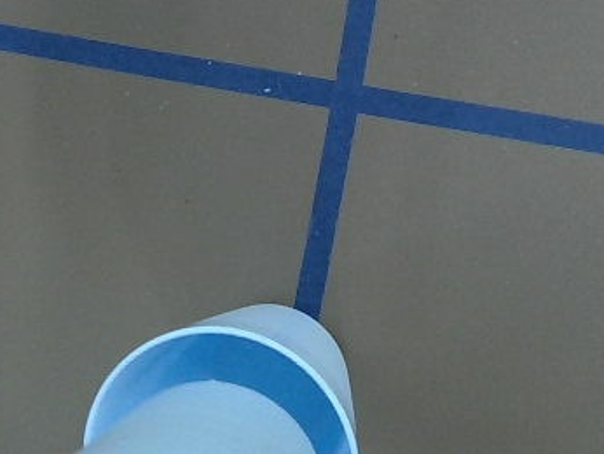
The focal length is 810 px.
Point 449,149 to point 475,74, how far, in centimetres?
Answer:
3
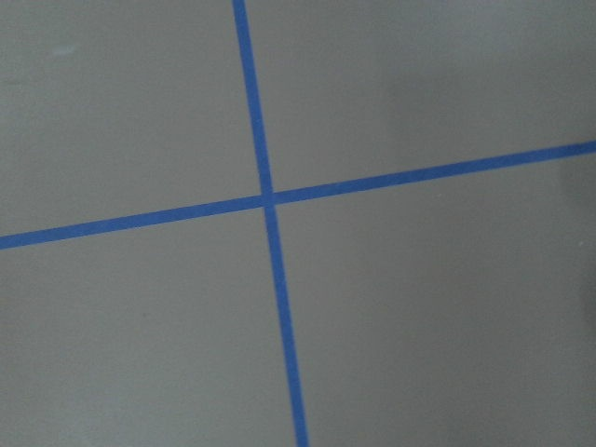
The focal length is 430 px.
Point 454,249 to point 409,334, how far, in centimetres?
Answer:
8
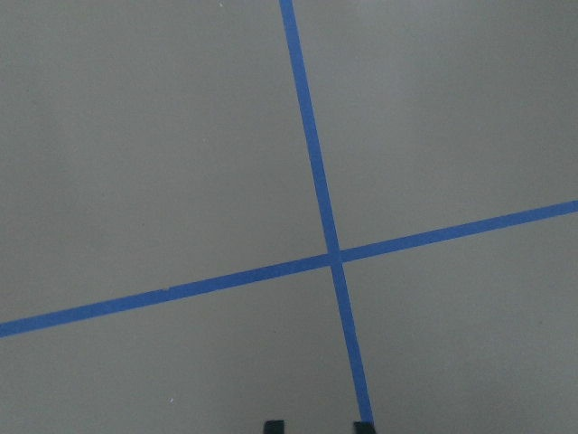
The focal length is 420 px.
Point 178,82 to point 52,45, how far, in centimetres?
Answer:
10
